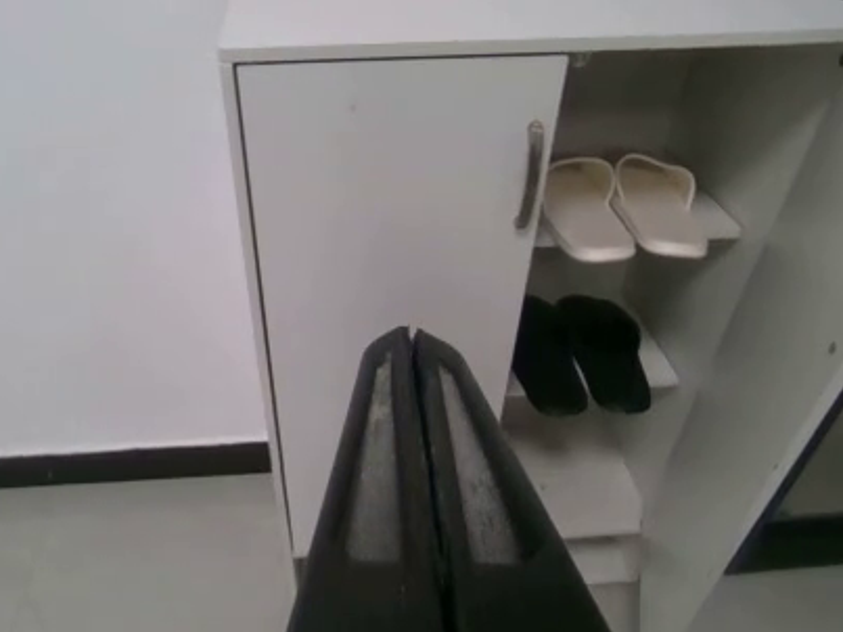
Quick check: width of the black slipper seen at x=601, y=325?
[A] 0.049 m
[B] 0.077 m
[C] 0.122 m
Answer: B
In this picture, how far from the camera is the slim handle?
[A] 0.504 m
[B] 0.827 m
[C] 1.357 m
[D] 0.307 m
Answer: A
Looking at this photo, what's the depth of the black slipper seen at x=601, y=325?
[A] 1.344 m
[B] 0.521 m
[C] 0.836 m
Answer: C
